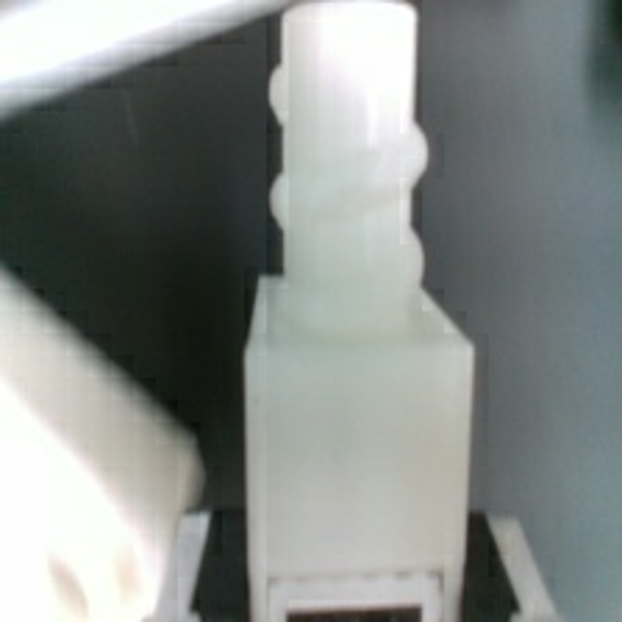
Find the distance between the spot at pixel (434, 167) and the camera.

Roughly 13.4 cm.

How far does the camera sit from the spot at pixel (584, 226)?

Roughly 13.8 cm.

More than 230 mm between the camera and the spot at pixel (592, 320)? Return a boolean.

false

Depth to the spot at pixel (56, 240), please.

I'd say 12.9 cm.

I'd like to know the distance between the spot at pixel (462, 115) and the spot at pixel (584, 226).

Estimated: 4.5 cm.

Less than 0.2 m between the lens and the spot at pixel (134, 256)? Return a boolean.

true

